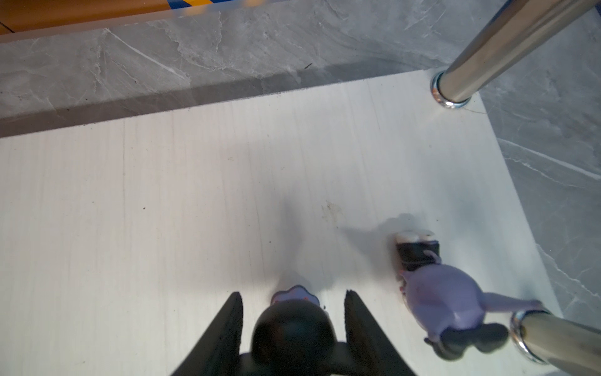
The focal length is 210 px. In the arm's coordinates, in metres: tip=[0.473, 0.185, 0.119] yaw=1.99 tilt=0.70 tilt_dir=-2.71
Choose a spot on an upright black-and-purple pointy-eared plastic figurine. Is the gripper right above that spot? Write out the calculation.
Upright black-and-purple pointy-eared plastic figurine: at (293, 332)
Going straight down, the gripper lands at: (295, 304)
Offset right in the picture ≈ 0.000 m
Offset up in the picture ≈ -0.004 m
Picture right, in the arm's axes = (cos(yaw), sin(yaw)) = (cos(1.99), sin(1.99)) = (-0.407, 0.913)
Picture up, in the arm's axes = (-sin(yaw), cos(yaw)) = (-0.913, -0.407)
Move = offset right × picture right + offset up × picture up = 0.000 × (-0.407, 0.913) + (-0.004) × (-0.913, -0.407) = (0.004, 0.002) m
New position = tip + move = (0.473, 0.185) + (0.004, 0.002) = (0.477, 0.187) m
Distance to move = √(0.004² + 0.002²) = 0.004 m
Lined up (within 0.02 m)? 0.004 < 0.02, so yes
